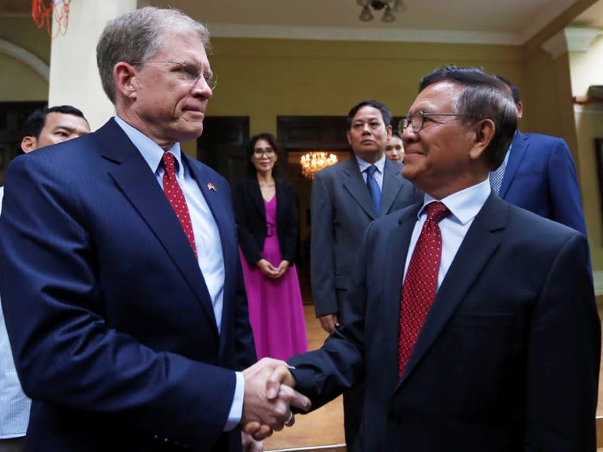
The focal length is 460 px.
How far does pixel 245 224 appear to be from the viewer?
3.23m

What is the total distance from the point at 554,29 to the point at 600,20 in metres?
0.53

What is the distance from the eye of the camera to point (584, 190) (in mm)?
6285

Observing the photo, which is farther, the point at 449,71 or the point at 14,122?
the point at 14,122

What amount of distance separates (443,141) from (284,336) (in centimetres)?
227

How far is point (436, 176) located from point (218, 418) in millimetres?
750

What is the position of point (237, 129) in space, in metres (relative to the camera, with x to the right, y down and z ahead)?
(-0.90, -1.36, 6.45)

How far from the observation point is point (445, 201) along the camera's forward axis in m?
1.14

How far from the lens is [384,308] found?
3.71 ft

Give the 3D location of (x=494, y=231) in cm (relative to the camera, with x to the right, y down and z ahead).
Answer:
(44, 1, 105)

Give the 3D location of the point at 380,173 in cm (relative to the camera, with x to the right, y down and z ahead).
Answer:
(42, -28, 243)

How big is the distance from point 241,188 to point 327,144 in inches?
138

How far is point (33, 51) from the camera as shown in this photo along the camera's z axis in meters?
5.68

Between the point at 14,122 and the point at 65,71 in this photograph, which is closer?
the point at 65,71

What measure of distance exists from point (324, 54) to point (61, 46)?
432cm

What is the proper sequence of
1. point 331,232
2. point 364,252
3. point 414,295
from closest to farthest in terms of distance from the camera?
point 414,295 < point 364,252 < point 331,232

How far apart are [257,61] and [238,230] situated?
13.6 ft

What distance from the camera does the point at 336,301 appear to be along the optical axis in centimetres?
231

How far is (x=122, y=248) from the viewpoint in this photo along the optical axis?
3.01ft

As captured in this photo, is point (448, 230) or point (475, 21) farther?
point (475, 21)

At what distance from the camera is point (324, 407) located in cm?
285

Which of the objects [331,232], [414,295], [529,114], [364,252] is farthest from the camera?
[529,114]

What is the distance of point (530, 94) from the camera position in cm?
706
